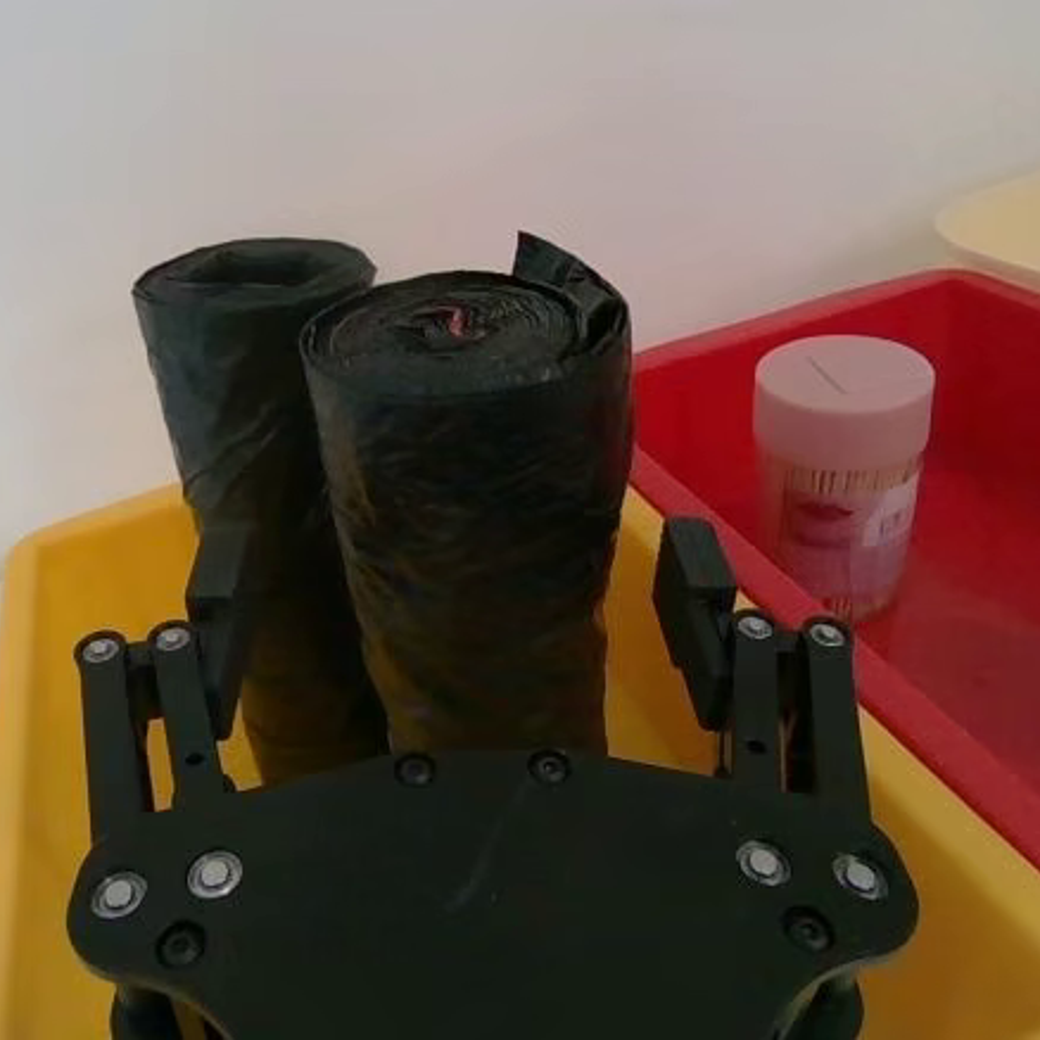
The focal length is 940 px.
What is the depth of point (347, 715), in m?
0.228
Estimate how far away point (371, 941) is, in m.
0.096
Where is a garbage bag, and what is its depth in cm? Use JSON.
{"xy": [224, 309], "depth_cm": 17.5}
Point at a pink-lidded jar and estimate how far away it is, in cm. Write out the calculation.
Pixel: (841, 400)
Opposite edges: (760, 469), (916, 484)
Size in pixels = √((916 − 760)² + (484 − 469)²) = 157 px
Actual size ≈ 4.6 cm
Depth = focal length × actual size ÷ size in pixels = 940 × 4.6 ÷ 157 = 27.5 cm
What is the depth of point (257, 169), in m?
0.336
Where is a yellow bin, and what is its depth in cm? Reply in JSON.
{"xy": [1005, 958], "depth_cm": 14.9}
